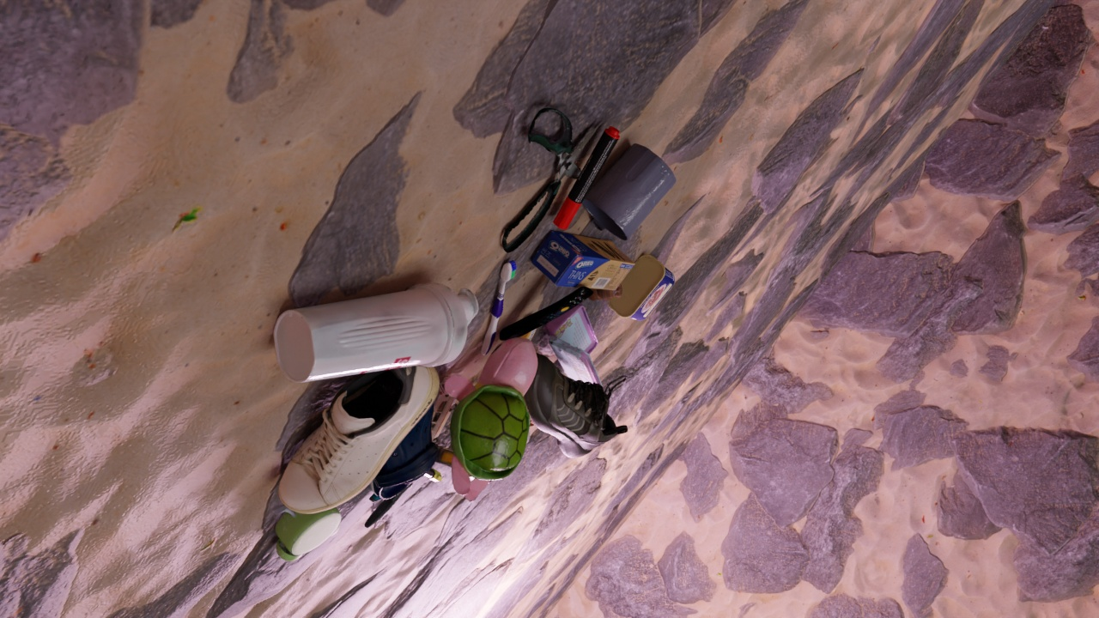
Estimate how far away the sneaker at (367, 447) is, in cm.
92.5
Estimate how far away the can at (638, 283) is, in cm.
140.3
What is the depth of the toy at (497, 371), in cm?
111.2
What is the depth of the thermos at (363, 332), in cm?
84.3
